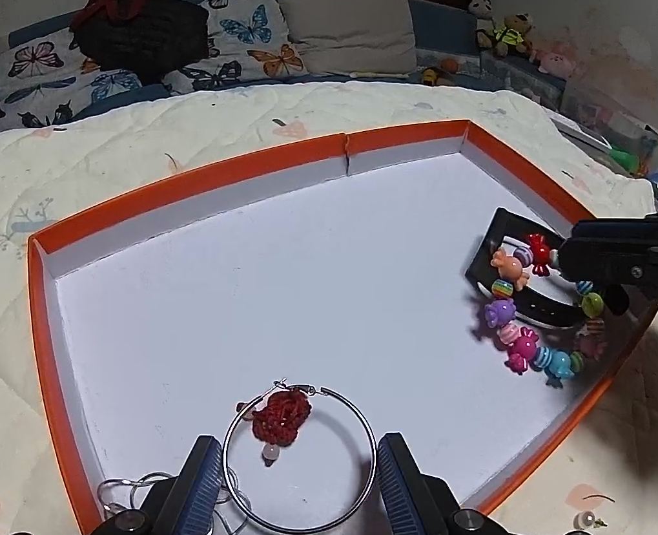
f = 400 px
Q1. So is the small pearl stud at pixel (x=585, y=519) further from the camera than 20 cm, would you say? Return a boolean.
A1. false

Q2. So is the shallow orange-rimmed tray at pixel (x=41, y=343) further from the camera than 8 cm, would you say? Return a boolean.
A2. true

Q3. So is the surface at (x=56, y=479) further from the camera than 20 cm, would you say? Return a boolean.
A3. false

